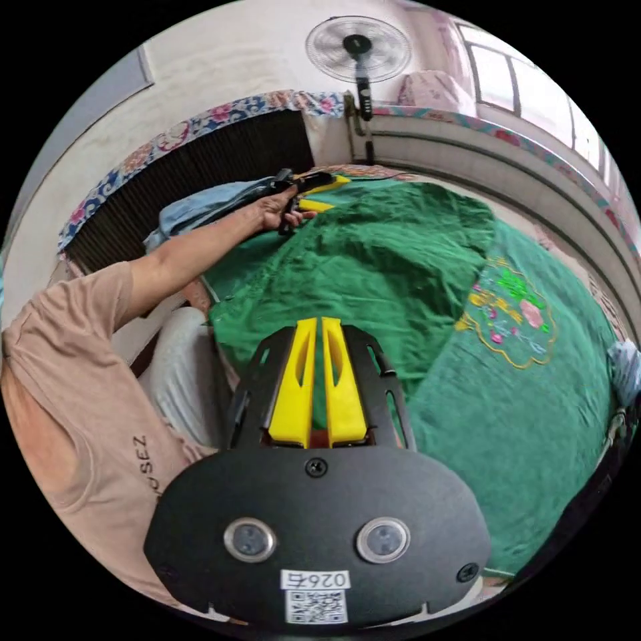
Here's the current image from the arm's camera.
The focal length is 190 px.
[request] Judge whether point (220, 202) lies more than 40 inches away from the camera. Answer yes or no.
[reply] no
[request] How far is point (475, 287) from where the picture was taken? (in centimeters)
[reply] 37.1 centimeters
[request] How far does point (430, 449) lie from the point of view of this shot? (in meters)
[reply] 0.240 meters
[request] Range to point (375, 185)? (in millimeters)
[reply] 708 millimeters
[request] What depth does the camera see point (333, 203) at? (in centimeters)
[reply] 70.3 centimeters
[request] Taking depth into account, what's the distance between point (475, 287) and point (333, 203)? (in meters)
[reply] 0.635 meters
